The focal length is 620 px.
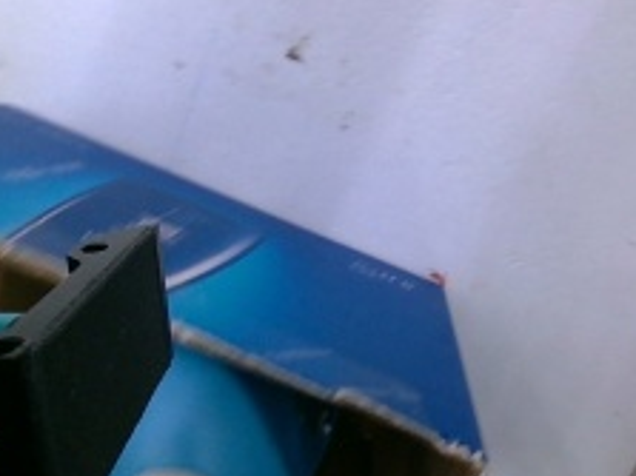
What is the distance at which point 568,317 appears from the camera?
0.314 metres

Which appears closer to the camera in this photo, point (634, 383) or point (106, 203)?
point (106, 203)

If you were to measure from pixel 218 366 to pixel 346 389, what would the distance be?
0.038 m

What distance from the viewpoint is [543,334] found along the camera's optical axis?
1.042ft

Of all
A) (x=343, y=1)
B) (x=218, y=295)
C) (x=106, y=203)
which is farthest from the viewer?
(x=343, y=1)

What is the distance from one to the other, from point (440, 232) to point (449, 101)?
65 millimetres

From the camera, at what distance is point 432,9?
0.957 feet

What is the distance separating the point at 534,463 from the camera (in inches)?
13.09

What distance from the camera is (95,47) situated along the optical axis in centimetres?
31.3

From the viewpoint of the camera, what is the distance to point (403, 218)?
31.3 cm

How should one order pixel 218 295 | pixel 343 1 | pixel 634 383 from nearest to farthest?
pixel 218 295
pixel 343 1
pixel 634 383

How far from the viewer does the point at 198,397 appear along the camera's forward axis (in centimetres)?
17.0

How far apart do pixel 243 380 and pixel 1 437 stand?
0.111 metres

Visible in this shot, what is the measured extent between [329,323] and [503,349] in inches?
5.93

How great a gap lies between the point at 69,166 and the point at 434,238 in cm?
17.2

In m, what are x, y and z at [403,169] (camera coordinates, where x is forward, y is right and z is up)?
(0.308, 0.043, 0.034)

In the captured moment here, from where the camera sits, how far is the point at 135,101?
1.039 feet

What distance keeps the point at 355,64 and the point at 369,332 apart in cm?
14.5

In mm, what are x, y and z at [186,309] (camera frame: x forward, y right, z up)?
(175, -36, -20)

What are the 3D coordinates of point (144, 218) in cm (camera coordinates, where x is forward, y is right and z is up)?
(23.2, -6.4, 0.7)

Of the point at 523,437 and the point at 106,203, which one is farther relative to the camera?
the point at 523,437

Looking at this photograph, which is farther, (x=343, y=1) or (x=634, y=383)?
(x=634, y=383)

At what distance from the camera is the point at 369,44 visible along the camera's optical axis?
298mm
